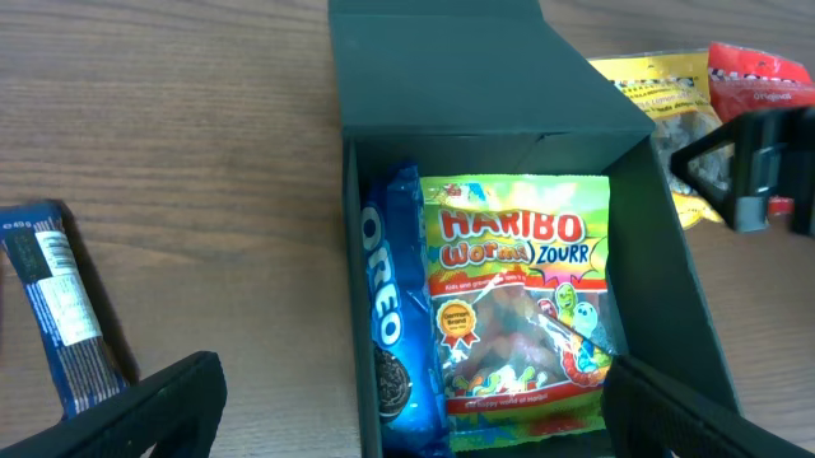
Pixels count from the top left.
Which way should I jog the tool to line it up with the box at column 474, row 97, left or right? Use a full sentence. From the hand's current position, the box at column 474, row 97 is to the right.
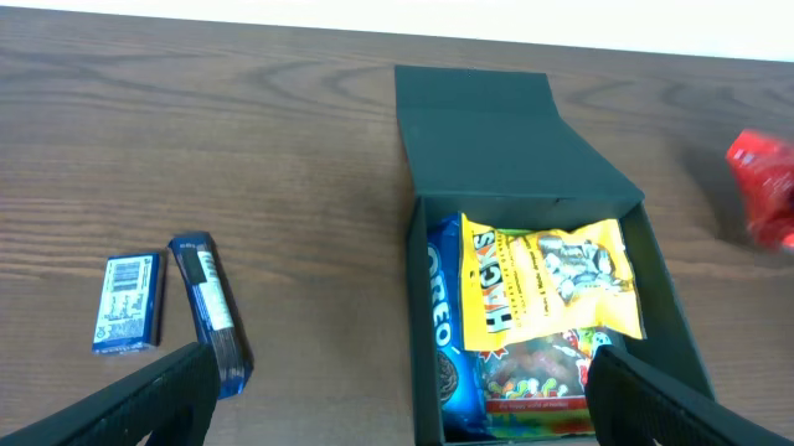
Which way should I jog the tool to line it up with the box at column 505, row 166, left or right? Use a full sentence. From the hand's current position, the box at column 505, row 166 is to the right.
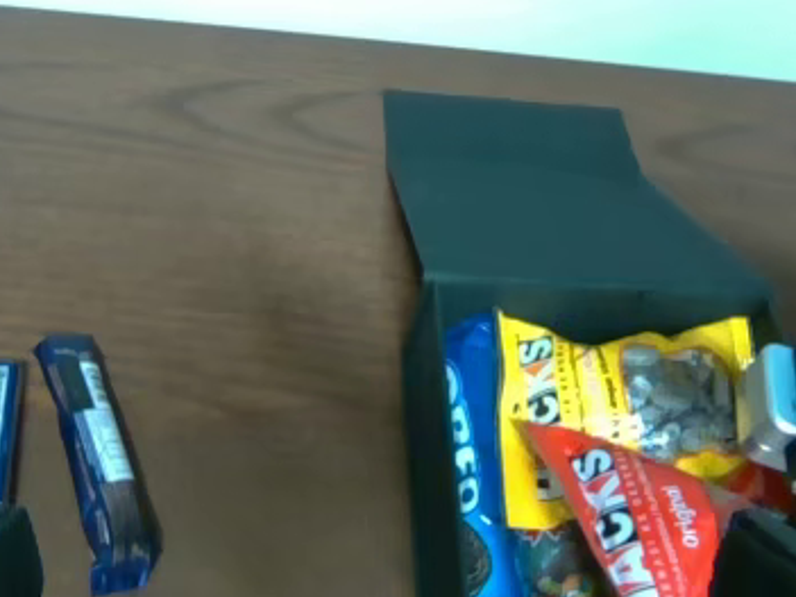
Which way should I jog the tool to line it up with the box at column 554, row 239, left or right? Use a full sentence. From the hand's current position, the box at column 554, row 239 is to the right.
